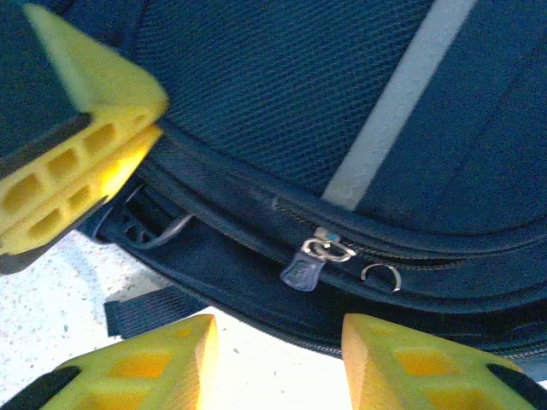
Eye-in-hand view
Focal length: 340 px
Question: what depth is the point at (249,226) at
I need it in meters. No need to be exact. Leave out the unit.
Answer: 0.12

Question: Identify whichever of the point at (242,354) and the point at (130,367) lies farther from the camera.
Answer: point at (242,354)

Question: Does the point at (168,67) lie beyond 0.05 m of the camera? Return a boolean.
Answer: True

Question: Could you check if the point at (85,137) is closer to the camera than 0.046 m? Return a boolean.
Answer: False

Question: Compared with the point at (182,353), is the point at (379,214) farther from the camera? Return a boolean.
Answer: True

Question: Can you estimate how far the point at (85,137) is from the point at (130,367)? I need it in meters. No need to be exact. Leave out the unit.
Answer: 0.05

